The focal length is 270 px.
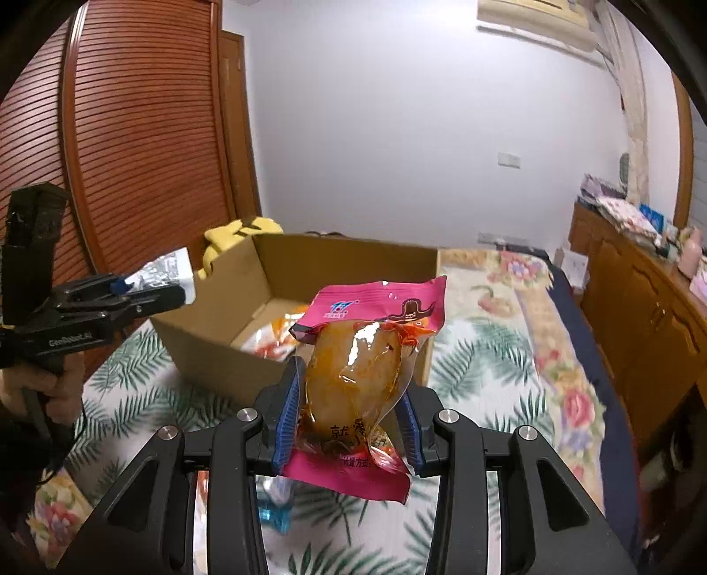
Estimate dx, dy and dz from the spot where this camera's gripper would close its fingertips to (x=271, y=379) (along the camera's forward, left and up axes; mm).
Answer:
(88, 65, -36)

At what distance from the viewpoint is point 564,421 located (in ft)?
1.46

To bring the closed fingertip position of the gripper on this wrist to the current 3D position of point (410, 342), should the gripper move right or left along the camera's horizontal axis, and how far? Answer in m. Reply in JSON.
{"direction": "right", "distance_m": 0.025}

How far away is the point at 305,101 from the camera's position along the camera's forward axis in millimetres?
1632

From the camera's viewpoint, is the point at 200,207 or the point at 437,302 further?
the point at 200,207

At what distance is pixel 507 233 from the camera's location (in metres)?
1.76

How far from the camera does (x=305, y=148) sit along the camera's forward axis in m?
1.85

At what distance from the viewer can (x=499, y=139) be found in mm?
1412

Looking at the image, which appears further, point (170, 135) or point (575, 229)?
point (575, 229)

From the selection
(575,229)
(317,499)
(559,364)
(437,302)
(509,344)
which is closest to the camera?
(437,302)

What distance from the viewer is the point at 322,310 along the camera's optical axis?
0.477 ft

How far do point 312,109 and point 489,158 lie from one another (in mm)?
1308

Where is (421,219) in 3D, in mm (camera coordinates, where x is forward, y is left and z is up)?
(1923, -559, 548)

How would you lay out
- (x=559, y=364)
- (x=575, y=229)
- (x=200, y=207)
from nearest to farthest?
(x=559, y=364)
(x=200, y=207)
(x=575, y=229)

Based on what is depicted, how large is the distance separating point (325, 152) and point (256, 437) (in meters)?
2.08

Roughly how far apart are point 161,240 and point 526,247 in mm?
2240

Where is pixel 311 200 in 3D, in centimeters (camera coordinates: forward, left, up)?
(208.5, 27.7, 74.7)

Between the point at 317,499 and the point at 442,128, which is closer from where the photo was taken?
the point at 317,499

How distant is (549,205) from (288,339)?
6.789 feet

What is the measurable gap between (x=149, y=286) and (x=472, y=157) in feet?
6.38

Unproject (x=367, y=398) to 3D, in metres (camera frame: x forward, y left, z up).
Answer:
(0.091, -0.007, -0.037)

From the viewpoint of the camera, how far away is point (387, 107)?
1523mm

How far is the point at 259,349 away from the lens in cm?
35.4

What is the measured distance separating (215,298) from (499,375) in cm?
40.9

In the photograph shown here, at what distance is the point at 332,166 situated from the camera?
6.168 feet

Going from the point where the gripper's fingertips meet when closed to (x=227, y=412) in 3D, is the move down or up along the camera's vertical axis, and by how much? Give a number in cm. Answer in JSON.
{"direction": "down", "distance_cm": 10.7}

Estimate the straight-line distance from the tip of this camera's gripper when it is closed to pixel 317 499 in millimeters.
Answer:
175
